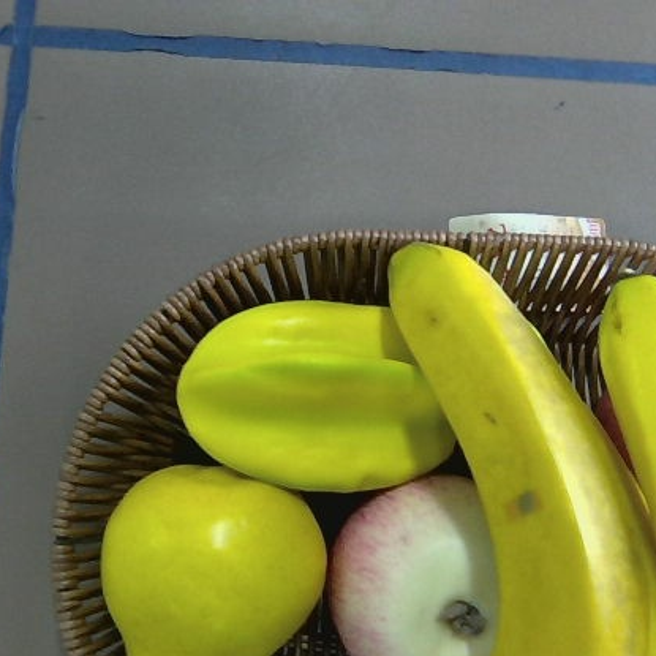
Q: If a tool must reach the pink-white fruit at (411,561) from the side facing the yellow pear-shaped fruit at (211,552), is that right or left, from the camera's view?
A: left
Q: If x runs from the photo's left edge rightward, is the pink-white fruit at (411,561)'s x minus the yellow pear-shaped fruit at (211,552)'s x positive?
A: yes
